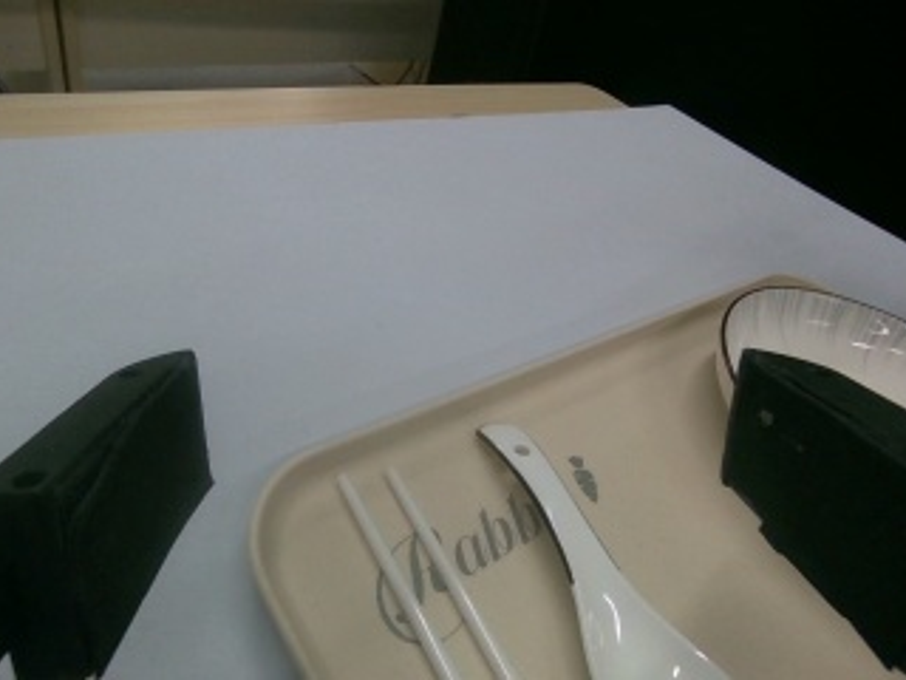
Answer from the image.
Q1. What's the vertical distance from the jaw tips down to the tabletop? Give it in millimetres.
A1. 99 mm

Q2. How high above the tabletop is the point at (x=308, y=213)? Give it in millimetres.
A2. 0 mm

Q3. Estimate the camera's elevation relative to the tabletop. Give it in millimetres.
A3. 176 mm

